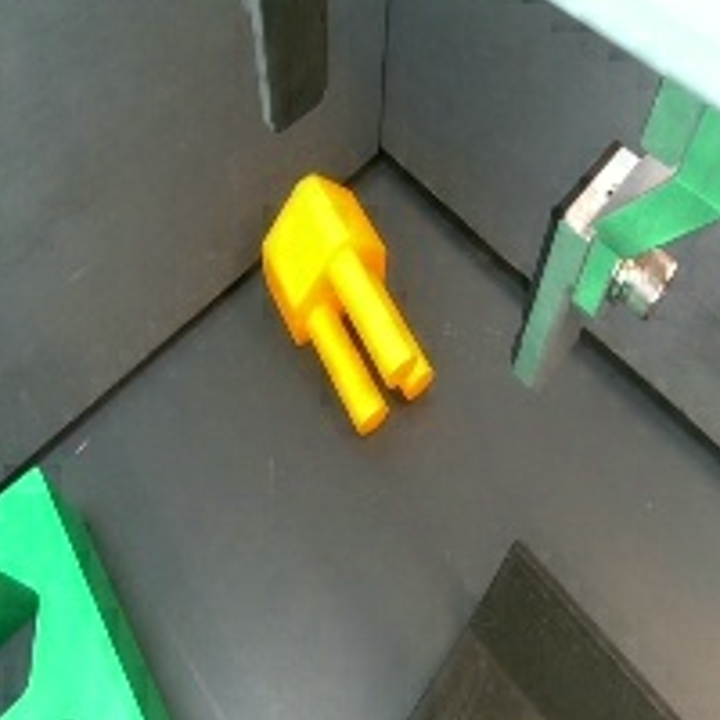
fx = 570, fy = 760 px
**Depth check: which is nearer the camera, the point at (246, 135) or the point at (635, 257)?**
It looks like the point at (635, 257) is nearer.

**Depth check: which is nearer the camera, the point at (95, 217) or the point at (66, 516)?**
It looks like the point at (66, 516) is nearer.

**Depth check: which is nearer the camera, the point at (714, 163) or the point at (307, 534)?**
It looks like the point at (714, 163) is nearer.

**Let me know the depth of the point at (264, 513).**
Estimated at 300 mm.

